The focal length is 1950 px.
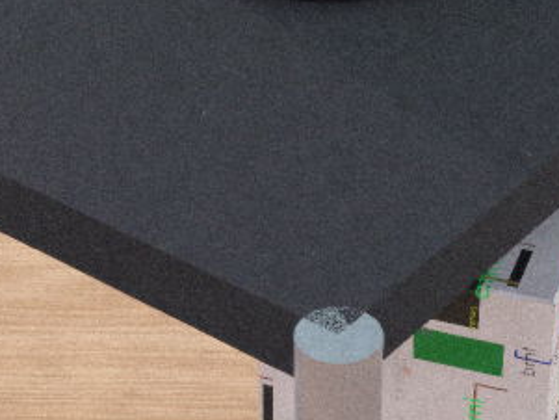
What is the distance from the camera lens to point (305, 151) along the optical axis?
1.216ft

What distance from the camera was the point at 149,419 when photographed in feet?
2.423

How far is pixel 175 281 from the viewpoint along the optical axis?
34.7cm

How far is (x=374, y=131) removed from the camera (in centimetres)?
37.6

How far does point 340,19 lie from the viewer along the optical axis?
1.354ft

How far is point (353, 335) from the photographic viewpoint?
32.5 cm

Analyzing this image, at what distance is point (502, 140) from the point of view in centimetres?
37.3
